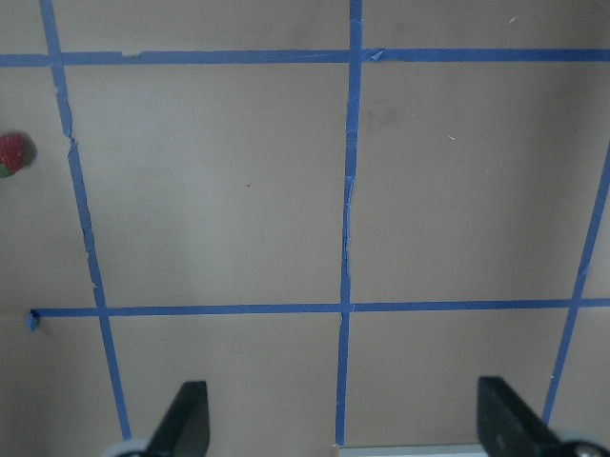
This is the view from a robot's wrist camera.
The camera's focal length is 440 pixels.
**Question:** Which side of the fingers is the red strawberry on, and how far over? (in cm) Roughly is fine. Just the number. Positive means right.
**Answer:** -26

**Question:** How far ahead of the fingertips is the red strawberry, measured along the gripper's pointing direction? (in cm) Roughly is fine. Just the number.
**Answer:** 22

